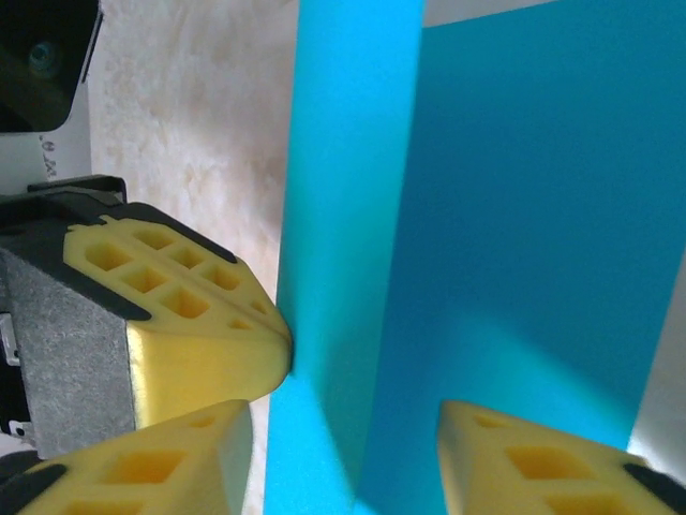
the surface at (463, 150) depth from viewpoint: 0.121m.
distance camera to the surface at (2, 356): 0.112m.
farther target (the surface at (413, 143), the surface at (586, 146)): The surface at (413, 143).
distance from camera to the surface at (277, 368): 0.111m.
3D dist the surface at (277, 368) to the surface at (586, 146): 0.092m.
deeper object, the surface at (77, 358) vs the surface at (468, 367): The surface at (468, 367).
